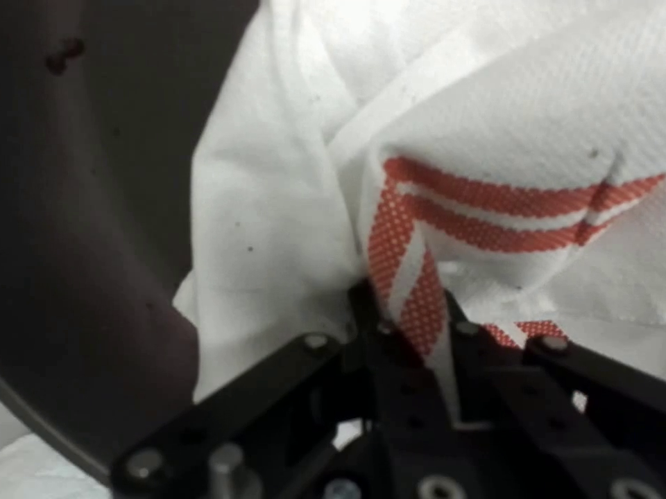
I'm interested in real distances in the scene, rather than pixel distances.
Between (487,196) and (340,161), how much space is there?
4.3 cm

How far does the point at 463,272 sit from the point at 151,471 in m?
0.117

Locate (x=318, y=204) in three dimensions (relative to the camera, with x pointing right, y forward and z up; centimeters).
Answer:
(-0.5, 15.5, 1.4)

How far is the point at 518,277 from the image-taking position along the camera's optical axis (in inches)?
6.52

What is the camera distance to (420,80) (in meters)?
0.151

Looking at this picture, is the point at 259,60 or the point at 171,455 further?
the point at 259,60

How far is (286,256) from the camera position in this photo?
0.523ft

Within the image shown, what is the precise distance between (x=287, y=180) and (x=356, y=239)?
0.090ft

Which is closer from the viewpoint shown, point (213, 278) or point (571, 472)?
point (571, 472)

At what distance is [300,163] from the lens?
0.152m

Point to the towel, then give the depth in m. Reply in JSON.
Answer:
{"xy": [286, 208], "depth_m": 0.156}

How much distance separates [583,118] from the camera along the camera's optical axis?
0.443ft

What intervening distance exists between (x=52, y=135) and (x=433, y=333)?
0.473 feet

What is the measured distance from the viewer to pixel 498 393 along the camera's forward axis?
0.101 m

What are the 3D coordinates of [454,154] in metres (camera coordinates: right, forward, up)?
(0.033, 0.142, 0.026)

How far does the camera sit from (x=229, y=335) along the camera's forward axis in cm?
16.1

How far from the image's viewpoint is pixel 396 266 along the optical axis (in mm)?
137

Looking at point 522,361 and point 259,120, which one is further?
point 259,120
